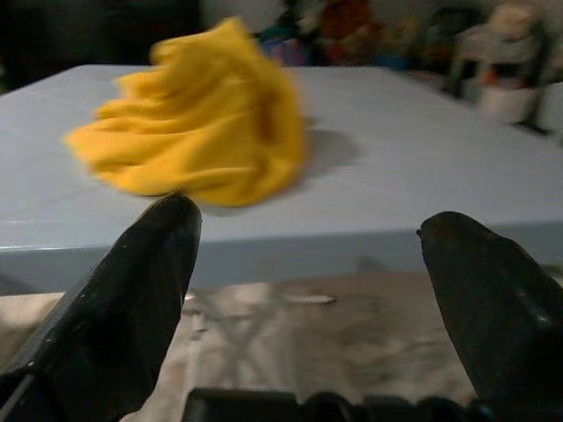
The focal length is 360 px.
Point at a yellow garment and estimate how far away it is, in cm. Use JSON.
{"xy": [202, 132], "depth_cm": 25.9}
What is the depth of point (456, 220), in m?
0.091
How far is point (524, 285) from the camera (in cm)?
6.5
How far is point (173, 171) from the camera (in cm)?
25.1
